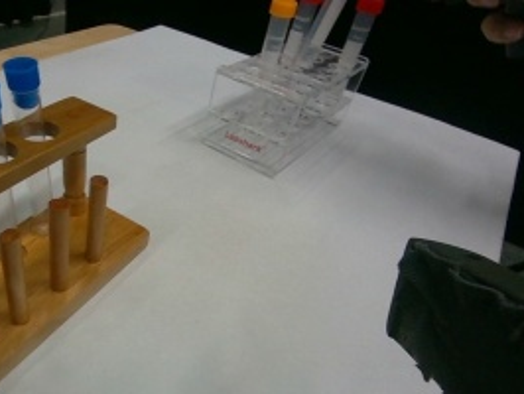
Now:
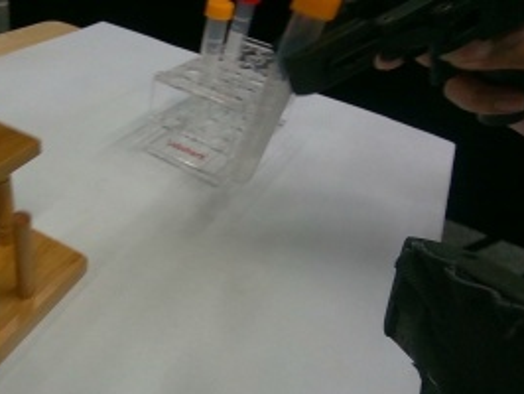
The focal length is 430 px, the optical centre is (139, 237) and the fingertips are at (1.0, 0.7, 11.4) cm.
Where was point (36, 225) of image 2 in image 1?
[109, 193]
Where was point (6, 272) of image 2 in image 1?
[76, 238]
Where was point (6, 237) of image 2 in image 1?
[77, 206]
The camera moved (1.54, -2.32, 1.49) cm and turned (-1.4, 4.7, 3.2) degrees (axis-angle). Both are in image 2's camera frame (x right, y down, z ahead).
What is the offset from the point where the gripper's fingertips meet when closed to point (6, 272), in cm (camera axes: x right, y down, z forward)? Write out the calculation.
Same point in image 1: (76, 238)
Lens distortion: small
Corrected for the turn = (76, 238) rotated by (1.4, -4.7, -3.2) degrees = (39, 232)
Parallax in y = 232 - 272 = -40 px
Pixels from centre = 232 - 237 = -5 px
Depth = (focal length * move down - pixels from centre * move ahead) / parallax = (430 * (-2.32) - (-5) * 1.49) / (-40) = (-997.6 - (-7.45)) / (-40) = -990.15 / (-40) = 24.8 cm
Right of the camera = (x - centre x) * depth / focal length = (6 - 139) * 24.8 / 430 = -7.7 cm
Down from the camera = (y - centre y) * depth / focal length = (272 - 237) * 24.8 / 430 = 2.0 cm
Offset = (right, down, depth) - fingertips = (-7.7, 2.0, 24.8) - (1.0, 0.7, 11.4) = (-8.7, 1.3, 13.4) cm
Would the fingertips close on that exact spot? no
